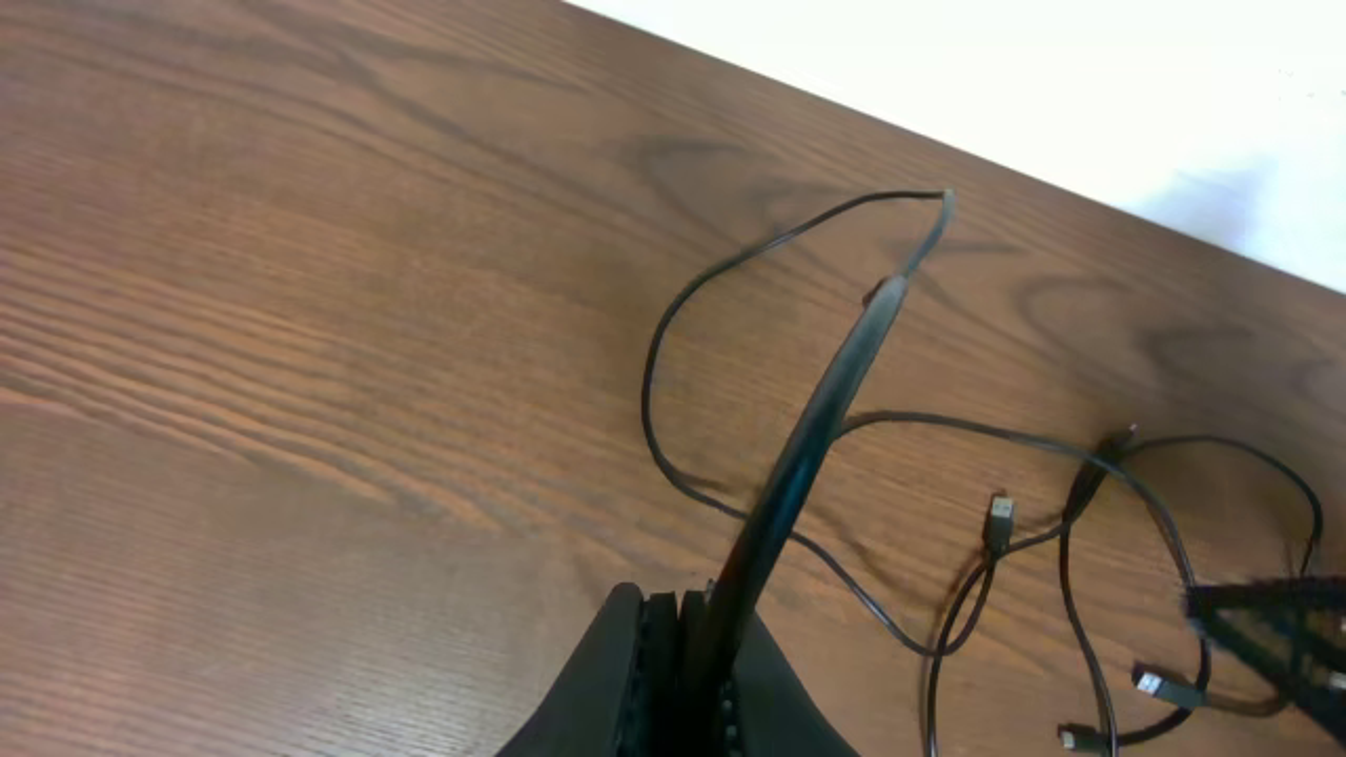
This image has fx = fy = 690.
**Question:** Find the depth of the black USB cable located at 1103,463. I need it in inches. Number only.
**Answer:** 18.3

